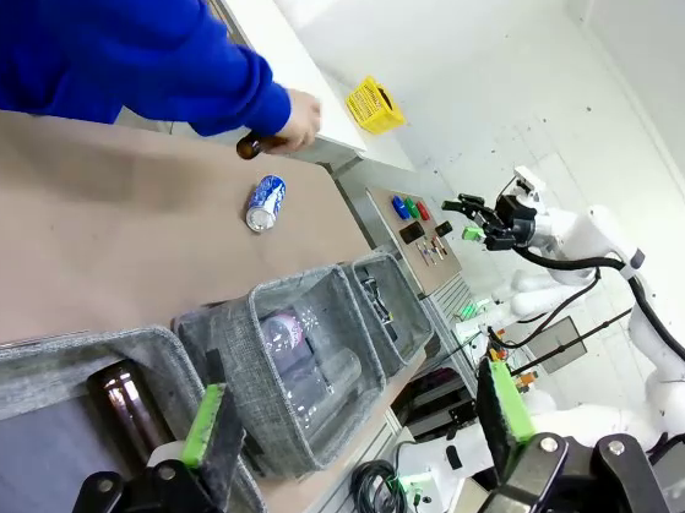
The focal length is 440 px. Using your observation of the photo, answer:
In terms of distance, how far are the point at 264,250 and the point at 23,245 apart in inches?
16.76

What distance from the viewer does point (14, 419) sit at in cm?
27.7

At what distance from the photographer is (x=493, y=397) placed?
0.121m

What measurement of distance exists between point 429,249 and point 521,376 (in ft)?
2.878

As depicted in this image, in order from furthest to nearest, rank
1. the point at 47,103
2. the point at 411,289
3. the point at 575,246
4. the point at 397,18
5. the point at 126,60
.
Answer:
the point at 397,18 → the point at 411,289 → the point at 575,246 → the point at 47,103 → the point at 126,60

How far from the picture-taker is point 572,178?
2917mm

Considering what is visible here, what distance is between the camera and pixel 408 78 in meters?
2.893

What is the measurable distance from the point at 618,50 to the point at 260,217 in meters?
3.035

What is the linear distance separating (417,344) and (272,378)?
0.599m

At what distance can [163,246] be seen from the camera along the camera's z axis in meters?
0.552

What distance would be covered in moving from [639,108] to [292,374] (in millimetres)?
3280

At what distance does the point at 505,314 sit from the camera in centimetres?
219.4

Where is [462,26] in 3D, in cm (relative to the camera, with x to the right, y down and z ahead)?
(74.9, -143.6, 245.3)

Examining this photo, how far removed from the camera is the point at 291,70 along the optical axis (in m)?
1.468

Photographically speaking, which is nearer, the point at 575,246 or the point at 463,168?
the point at 575,246

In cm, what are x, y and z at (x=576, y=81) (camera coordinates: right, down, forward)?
(172.1, -129.5, 279.1)

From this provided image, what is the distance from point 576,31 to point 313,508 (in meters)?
3.444

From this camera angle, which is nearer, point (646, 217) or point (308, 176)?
point (308, 176)

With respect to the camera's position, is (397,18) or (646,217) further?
(646,217)

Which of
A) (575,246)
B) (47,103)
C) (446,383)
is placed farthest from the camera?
(446,383)

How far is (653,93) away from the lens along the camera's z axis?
2.415 metres

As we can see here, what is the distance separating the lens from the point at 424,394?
8.030 ft

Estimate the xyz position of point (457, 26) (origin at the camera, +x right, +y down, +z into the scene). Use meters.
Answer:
(0.709, -1.418, 2.428)
